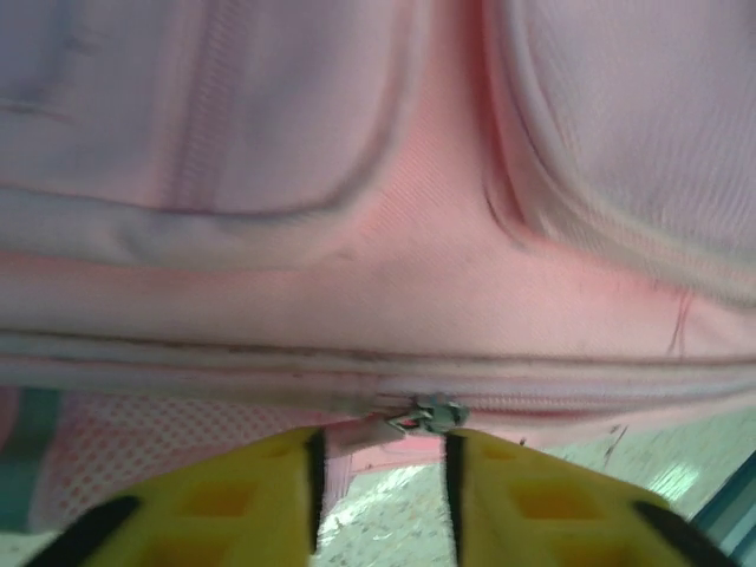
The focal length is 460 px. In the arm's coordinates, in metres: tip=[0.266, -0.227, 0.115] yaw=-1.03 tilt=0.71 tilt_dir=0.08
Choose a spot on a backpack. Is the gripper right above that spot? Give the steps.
Backpack: pixel (289, 213)
Where the gripper would land: (366, 441)
Offset right in the image ≈ -0.024 m
Offset up in the image ≈ 0.042 m
Image right, in the arm's axes = (cos(yaw), sin(yaw)) = (cos(-1.03), sin(-1.03)) = (0.515, -0.857)
Image up, in the arm's axes = (-sin(yaw), cos(yaw)) = (0.857, 0.515)
Move = offset right * image right + offset up * image up = -0.024 * (0.515, -0.857) + 0.042 * (0.857, 0.515) = (0.024, 0.042) m
Target = tip + move = (0.266, -0.227) + (0.024, 0.042) = (0.290, -0.185) m
Distance to move = sqrt(0.024^2 + 0.042^2) = 0.048 m
Lined up (within 0.02 m)? 0.048 >= 0.02, so no
